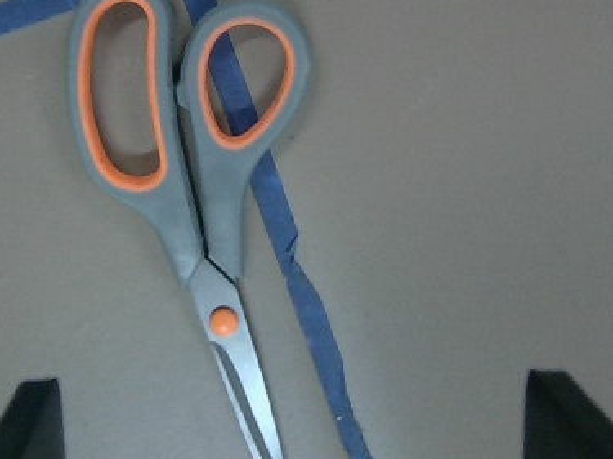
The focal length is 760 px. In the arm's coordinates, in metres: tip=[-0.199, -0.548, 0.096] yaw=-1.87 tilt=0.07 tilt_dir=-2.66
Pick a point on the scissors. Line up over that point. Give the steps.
Scissors: pixel (175, 201)
Where the gripper would land: (252, 238)
Error right in the image ≈ -0.026 m
Error up in the image ≈ 0.017 m
Image right, in the arm's axes = (cos(yaw), sin(yaw)) = (cos(-1.87), sin(-1.87)) = (-0.295, -0.956)
Image up, in the arm's axes = (-sin(yaw), cos(yaw)) = (0.956, -0.295)
Move = error right * image right + error up * image up = -0.026 * (-0.295, -0.956) + 0.017 * (0.956, -0.295) = (0.024, 0.020) m
Goal = tip + move = (-0.199, -0.548) + (0.024, 0.020) = (-0.175, -0.528) m
Length of the move = sqrt(0.024^2 + 0.020^2) = 0.031 m
Already lined up (within 0.02 m)? 0.031 >= 0.02, so no
